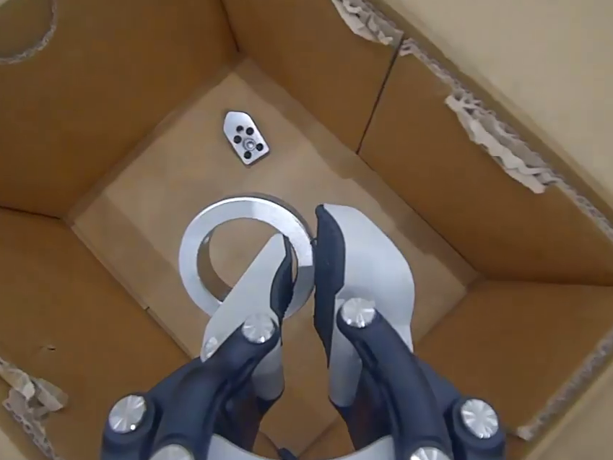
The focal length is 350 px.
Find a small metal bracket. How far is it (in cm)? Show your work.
Location: (245, 137)
Edges: (229, 111), (257, 160)
Apparent span = sqrt((257 - 229)^2 + (160 - 111)^2) = 56 px
True span ≈ 4.6 cm
Depth = focal length * true span / apparent span = 350 * 4.6 / 56 = 28.7 cm
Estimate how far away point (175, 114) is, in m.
0.30
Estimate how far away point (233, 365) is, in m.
0.08
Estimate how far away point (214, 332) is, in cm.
8.9
